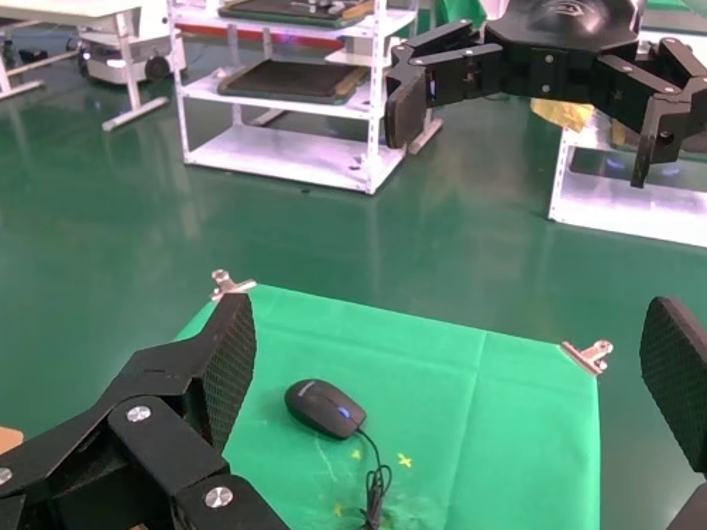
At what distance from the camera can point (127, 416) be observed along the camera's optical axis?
0.107 metres

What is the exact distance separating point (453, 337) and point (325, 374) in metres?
0.190

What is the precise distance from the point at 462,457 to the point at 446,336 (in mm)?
211

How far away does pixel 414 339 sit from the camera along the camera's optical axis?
33.68 inches

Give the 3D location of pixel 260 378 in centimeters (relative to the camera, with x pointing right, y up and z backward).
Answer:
(-11.6, -14.5, -79.3)

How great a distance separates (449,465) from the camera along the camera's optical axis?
0.675 m

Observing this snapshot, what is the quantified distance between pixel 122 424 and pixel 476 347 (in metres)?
0.768

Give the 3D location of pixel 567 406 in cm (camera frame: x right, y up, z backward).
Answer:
(26.9, -17.8, -74.3)

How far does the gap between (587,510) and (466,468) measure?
135 millimetres

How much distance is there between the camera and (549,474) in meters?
0.662

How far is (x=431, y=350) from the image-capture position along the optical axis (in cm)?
83.3

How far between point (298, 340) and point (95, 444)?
0.750 meters

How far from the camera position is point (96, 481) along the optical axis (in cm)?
10.2

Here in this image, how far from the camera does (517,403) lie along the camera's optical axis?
75.1 centimetres

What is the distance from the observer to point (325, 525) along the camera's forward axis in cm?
61.8

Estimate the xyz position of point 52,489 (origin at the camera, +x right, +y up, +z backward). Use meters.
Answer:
(-0.046, -0.035, -0.099)

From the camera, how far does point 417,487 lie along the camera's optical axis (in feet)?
2.141
